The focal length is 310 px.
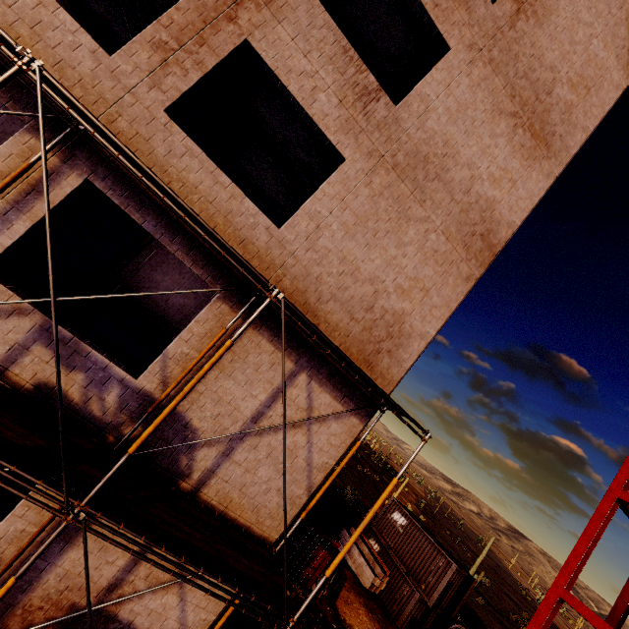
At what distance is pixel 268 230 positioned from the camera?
646 centimetres

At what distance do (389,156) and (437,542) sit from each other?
23.5 meters

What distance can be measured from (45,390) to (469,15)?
481 inches

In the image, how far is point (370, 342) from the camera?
24.3 feet

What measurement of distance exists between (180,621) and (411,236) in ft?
31.8

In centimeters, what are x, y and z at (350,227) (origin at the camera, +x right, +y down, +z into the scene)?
(80, -195, 704)

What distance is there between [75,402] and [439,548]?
21.9m

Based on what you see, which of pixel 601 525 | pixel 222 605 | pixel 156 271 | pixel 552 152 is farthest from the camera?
pixel 156 271

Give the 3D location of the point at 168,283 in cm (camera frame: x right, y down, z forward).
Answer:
(-781, -166, 1683)

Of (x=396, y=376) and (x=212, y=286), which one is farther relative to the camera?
(x=396, y=376)

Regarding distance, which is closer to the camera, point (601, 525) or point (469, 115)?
point (469, 115)

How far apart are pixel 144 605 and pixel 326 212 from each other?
8.77m

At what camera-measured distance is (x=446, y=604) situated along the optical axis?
1806 cm

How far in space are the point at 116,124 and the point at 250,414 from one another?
5912 millimetres

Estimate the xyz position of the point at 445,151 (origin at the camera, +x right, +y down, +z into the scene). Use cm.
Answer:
(322, -399, 771)

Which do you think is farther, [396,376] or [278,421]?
[396,376]

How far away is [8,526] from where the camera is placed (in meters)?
5.39

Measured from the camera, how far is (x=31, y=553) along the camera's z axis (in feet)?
18.1

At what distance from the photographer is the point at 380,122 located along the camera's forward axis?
710 centimetres

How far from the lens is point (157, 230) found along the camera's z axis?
5.80 m

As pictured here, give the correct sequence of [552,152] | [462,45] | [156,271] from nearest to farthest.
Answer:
[462,45]
[552,152]
[156,271]

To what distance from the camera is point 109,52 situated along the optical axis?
11961mm

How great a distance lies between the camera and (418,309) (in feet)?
25.5
